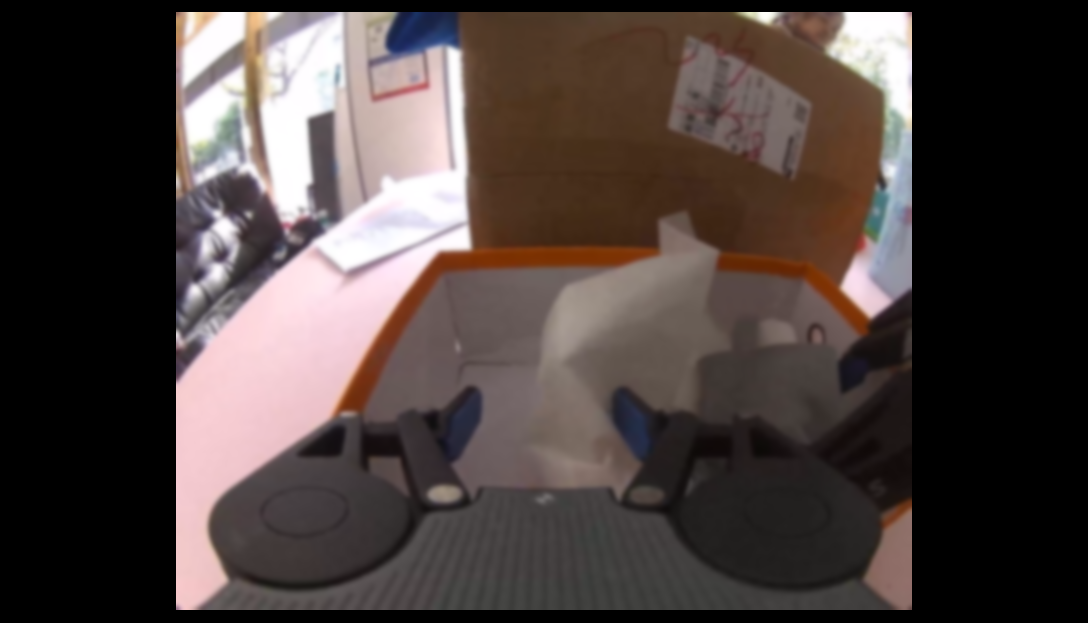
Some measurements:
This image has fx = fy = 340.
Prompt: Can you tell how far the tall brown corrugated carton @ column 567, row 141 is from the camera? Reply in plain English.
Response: The distance from the camera to the tall brown corrugated carton @ column 567, row 141 comes out to 21.3 centimetres.

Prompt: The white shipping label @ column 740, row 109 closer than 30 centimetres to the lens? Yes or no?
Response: yes

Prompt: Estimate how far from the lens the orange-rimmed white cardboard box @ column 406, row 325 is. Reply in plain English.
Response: From the viewpoint of this photo, the orange-rimmed white cardboard box @ column 406, row 325 is 17.3 centimetres away.

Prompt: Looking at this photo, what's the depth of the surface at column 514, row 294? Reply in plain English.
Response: The surface at column 514, row 294 appears at a camera distance of 23.7 centimetres.

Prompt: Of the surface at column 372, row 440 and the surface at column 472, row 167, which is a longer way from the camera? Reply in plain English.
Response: Comparing the surface at column 472, row 167 and the surface at column 372, row 440, the more distant object is the surface at column 472, row 167.

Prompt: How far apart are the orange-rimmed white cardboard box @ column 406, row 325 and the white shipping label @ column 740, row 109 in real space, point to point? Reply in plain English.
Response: The orange-rimmed white cardboard box @ column 406, row 325 and the white shipping label @ column 740, row 109 sit about 27.6 centimetres from each other.

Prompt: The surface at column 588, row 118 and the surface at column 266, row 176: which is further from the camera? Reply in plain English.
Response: Of the surface at column 588, row 118 and the surface at column 266, row 176, the one farther from the camera is the surface at column 266, row 176.

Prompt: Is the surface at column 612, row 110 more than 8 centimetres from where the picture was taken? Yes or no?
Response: yes

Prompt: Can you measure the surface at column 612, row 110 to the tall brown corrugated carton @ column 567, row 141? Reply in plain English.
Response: The Euclidean distance from the surface at column 612, row 110 to the tall brown corrugated carton @ column 567, row 141 measures 3.9 centimetres.

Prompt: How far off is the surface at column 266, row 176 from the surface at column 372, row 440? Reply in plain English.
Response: The estimated distance from the surface at column 266, row 176 to the surface at column 372, row 440 is 268.7 centimetres.

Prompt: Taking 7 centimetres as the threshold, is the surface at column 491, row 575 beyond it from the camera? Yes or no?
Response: no

